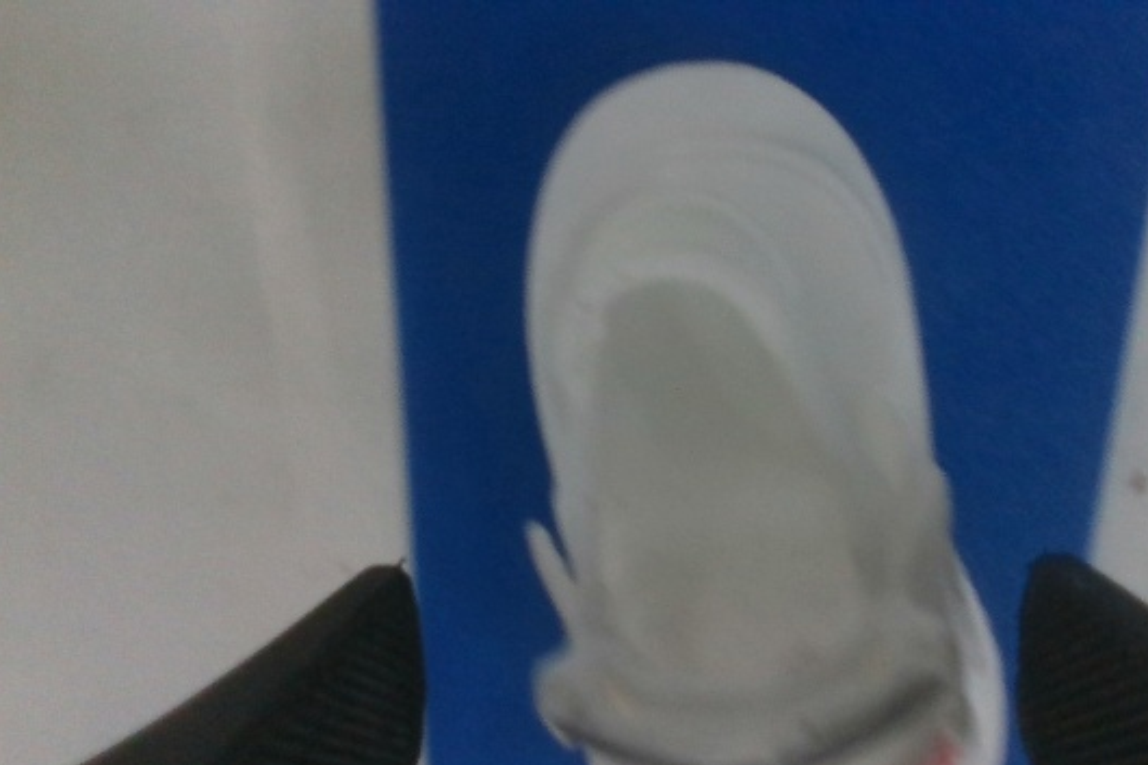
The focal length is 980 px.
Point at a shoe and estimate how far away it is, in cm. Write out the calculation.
Pixel: (731, 412)
Opposite edges: (540, 421), (930, 421)
Span in the image = 930 − 540 = 390 px
Actual span ≈ 5.6 cm
Distance = focal length × actual span ÷ span in the image = 980 × 5.6 ÷ 390 = 14.1 cm
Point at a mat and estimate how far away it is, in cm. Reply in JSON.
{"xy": [473, 217], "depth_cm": 13.6}
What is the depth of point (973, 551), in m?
0.146
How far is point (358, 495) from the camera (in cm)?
15.3
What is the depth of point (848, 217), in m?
0.131
